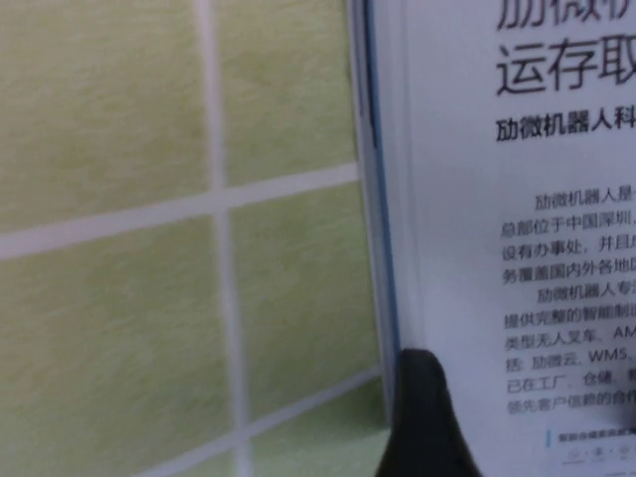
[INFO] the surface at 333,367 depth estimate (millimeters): 112
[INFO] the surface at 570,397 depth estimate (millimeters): 115
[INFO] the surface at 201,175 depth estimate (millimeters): 94
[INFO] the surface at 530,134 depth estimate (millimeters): 102
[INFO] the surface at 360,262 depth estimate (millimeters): 111
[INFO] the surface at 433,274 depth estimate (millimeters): 109
